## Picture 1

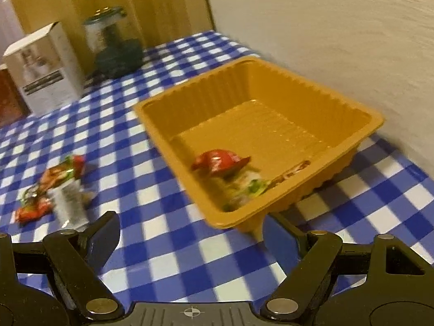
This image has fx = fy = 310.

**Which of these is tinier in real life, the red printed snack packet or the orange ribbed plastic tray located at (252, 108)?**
the red printed snack packet

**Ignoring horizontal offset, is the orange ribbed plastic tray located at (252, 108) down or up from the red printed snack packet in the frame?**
up

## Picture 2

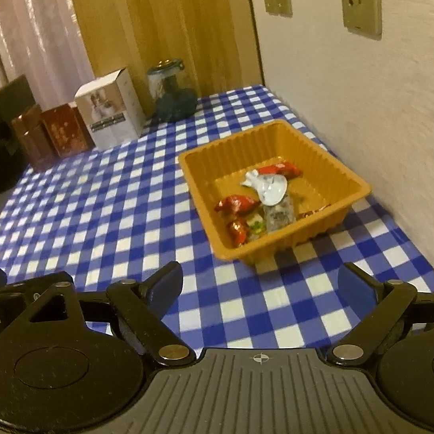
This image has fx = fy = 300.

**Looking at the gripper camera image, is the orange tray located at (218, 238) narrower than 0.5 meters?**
yes

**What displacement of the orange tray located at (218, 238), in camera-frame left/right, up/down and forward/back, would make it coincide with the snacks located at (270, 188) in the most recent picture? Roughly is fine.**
right by 0.07 meters; up by 0.06 meters; forward by 0.11 meters

